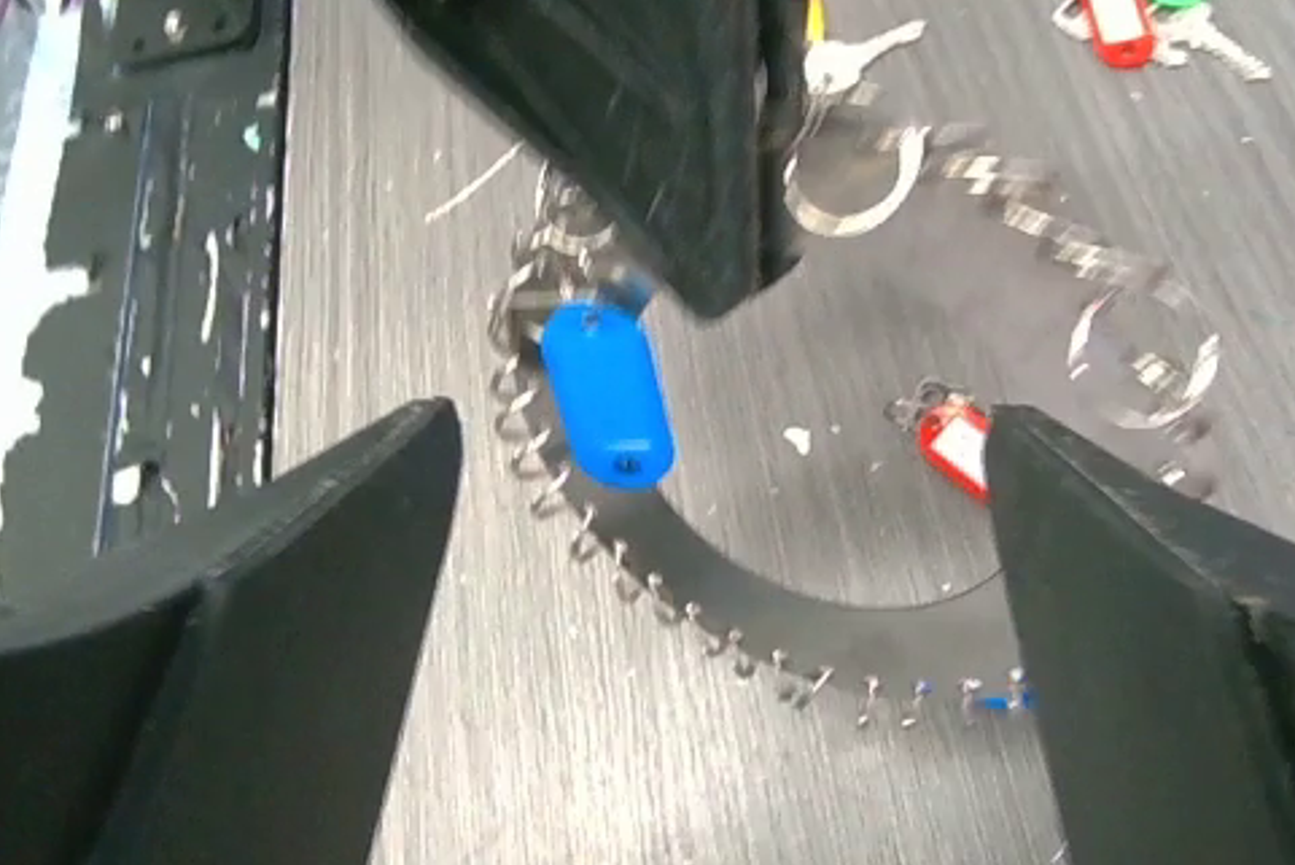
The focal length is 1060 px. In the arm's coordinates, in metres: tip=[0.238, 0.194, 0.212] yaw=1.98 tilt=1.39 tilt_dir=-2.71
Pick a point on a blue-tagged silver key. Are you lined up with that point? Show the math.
Blue-tagged silver key: at (607, 397)
Spot straight below the gripper: (779, 609)
Error right in the image ≈ -0.028 m
Error up in the image ≈ 0.025 m
Image right, in the arm's axes = (cos(yaw), sin(yaw)) = (cos(1.98), sin(1.98)) = (-0.398, 0.917)
Image up, in the arm's axes = (-sin(yaw), cos(yaw)) = (-0.917, -0.398)
Move = error right * image right + error up * image up = -0.028 * (-0.398, 0.917) + 0.025 * (-0.917, -0.398) = (-0.012, -0.036) m
Target = tip + move = (0.238, 0.194) + (-0.012, -0.036) = (0.226, 0.158) m
Distance to move = sqrt((-0.012)^2 + (-0.036)^2) = 0.038 m
Lined up (within 0.02 m)? 0.038 >= 0.02, so no
